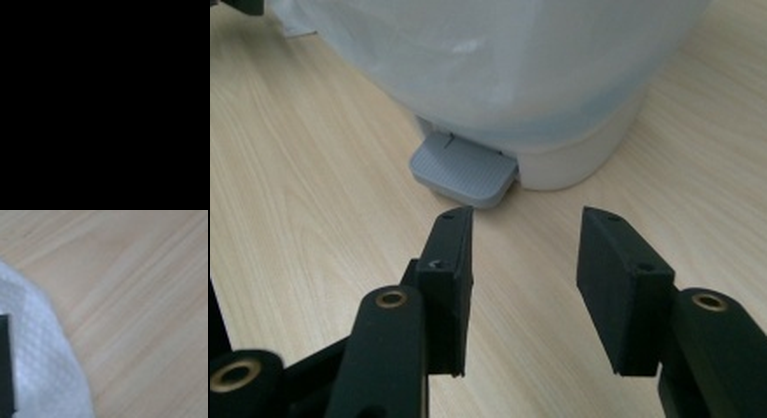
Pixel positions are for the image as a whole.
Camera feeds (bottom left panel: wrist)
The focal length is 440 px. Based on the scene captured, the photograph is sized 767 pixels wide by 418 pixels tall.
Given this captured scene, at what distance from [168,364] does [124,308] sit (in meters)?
0.033

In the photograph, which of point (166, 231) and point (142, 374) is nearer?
point (142, 374)

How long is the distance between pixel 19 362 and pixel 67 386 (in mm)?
24

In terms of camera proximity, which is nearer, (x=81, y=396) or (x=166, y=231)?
(x=81, y=396)

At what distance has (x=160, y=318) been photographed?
186 millimetres

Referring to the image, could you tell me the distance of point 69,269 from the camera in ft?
0.676

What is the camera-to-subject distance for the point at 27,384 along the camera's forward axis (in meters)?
0.164

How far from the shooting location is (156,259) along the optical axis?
0.205 metres

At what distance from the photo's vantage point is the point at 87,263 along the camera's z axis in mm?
207

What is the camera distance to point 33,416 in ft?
0.506

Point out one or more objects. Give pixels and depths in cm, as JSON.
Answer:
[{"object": "napkin", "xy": [35, 404], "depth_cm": 15.7}]

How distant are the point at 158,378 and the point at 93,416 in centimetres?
3.3

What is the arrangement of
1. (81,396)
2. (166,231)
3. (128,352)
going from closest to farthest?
(81,396)
(128,352)
(166,231)

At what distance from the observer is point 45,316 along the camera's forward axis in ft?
0.550

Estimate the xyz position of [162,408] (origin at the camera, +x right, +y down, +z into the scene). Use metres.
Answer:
(0.022, 0.036, 0.164)

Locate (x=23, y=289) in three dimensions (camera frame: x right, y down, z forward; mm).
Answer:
(-31, -9, 171)

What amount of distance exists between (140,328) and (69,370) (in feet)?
0.133

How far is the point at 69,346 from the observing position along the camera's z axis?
7.19 inches
